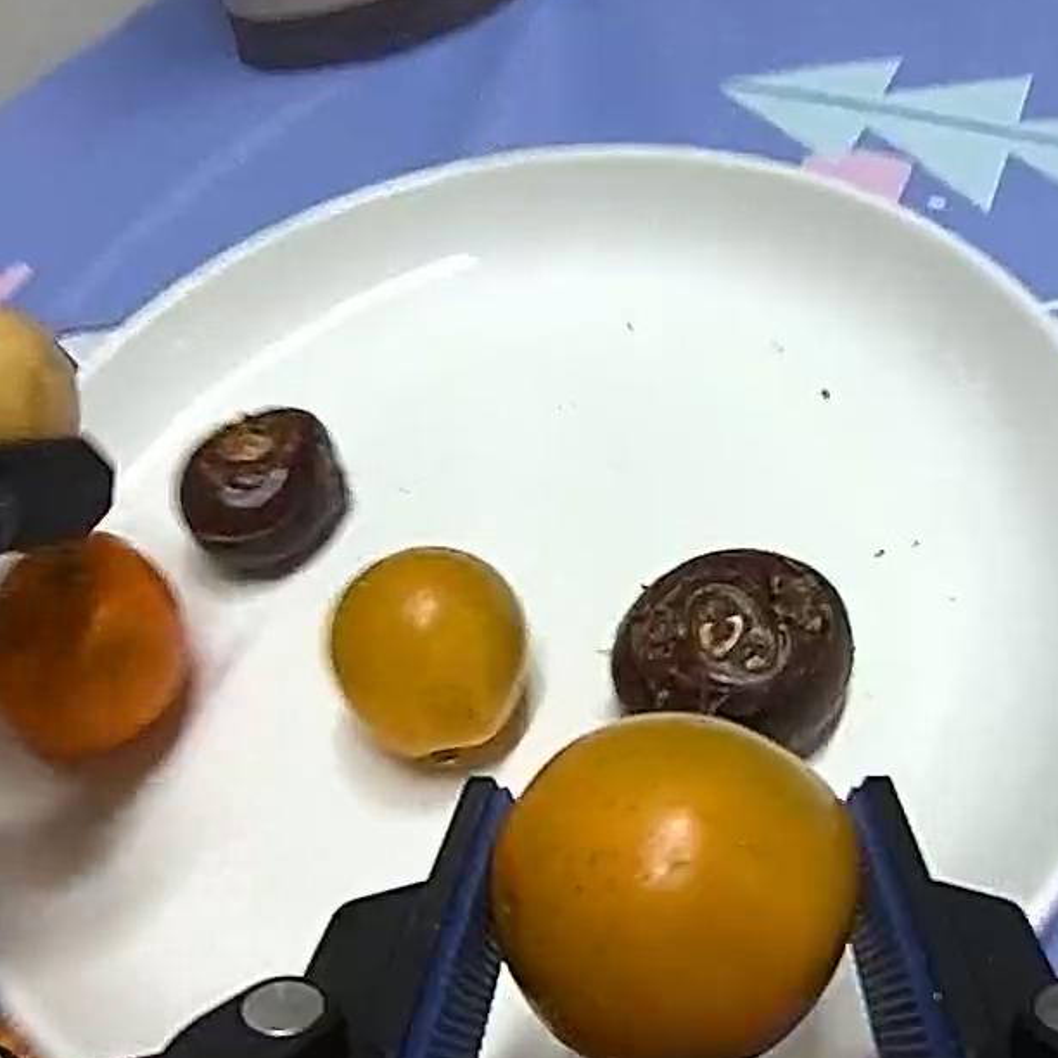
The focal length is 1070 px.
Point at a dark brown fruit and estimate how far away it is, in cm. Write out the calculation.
Position in the image: (742, 637)
Edge pixels: (627, 614), (850, 669)
Size in pixels = sqrt((850 - 627)^2 + (669 - 614)^2) = 230 px
Physical size ≈ 4.1 cm
Distance = focal length * physical size / size in pixels = 1070 * 4.1 / 230 = 19.1 cm
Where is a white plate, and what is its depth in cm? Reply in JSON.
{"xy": [588, 372], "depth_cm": 26.5}
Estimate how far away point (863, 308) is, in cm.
25.3
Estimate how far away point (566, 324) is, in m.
0.276
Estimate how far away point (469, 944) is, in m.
0.094
